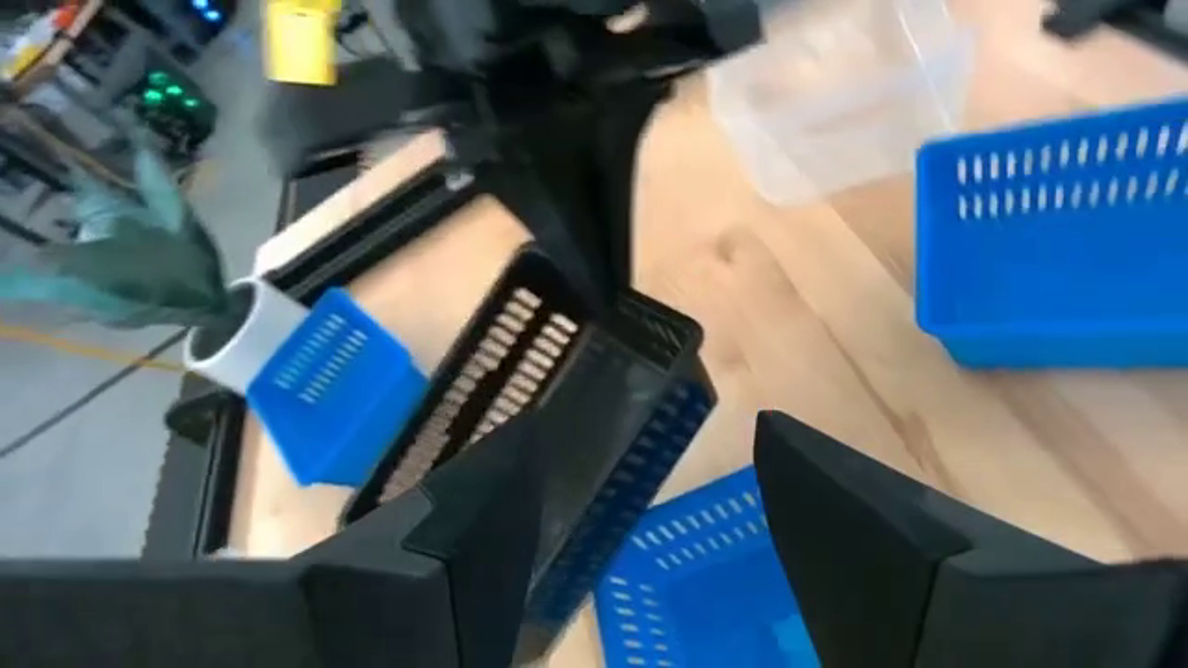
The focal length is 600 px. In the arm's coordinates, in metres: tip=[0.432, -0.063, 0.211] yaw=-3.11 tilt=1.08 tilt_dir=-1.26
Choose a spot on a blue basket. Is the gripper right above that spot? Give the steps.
Blue basket: at (1049, 197)
Going straight down, the gripper lands at: (849, 652)
Offset right in the picture: about 0.150 m
Offset up in the picture: about 0.190 m
Picture right, in the arm's axes = (cos(yaw), sin(yaw)) = (cos(-3.11), sin(-3.11)) = (-1.000, -0.032)
Picture up, in the arm's axes = (-sin(yaw), cos(yaw)) = (0.032, -1.000)
Move = offset right * picture right + offset up * picture up = 0.150 * (-1.000, -0.032) + 0.190 * (0.032, -1.000) = (-0.144, -0.195) m
New position = tip + move = (0.432, -0.063) + (-0.144, -0.195) = (0.288, -0.258) m
Distance to move = sqrt((-0.144)^2 + (-0.195)^2) = 0.242 m
Lined up (within 0.02 m)? 0.242 >= 0.02, so no
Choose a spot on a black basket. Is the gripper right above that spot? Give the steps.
Black basket: at (522, 342)
Going straight down, the gripper lands at: (849, 652)
Offset right in the picture: about -0.072 m
Offset up in the picture: about 0.086 m
Picture right, in the arm's axes = (cos(yaw), sin(yaw)) = (cos(-3.11), sin(-3.11)) = (-1.000, -0.032)
Picture up, in the arm's axes = (-sin(yaw), cos(yaw)) = (0.032, -1.000)
Move = offset right * picture right + offset up * picture up = -0.072 * (-1.000, -0.032) + 0.086 * (0.032, -1.000) = (0.075, -0.084) m
New position = tip + move = (0.432, -0.063) + (0.075, -0.084) = (0.507, -0.147) m
Distance to move = sqrt(0.075^2 + (-0.084)^2) = 0.113 m
Lined up (within 0.02 m)? 0.113 >= 0.02, so no
